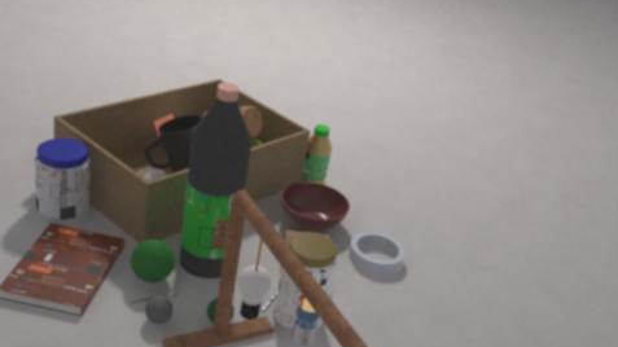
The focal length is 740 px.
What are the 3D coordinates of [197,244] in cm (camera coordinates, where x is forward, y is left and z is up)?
(114.1, 17.2, -10.9)

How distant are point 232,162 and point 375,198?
1.577ft

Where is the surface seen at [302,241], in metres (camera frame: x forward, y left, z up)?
(1.063, 0.009, -0.098)

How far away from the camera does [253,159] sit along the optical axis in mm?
1329

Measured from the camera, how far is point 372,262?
4.089 feet

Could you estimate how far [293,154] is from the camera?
1415 mm

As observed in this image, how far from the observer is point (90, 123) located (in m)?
1.349

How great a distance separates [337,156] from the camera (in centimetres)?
161.4

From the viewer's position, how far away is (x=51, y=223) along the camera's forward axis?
3.937 feet

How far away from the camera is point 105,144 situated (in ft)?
4.586

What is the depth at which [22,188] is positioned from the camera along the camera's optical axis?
4.265 feet

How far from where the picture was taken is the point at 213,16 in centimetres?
225.7

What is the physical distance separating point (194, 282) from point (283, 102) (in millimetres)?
742

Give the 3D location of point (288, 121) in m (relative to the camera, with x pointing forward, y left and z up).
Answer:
(1.445, 0.040, 0.101)
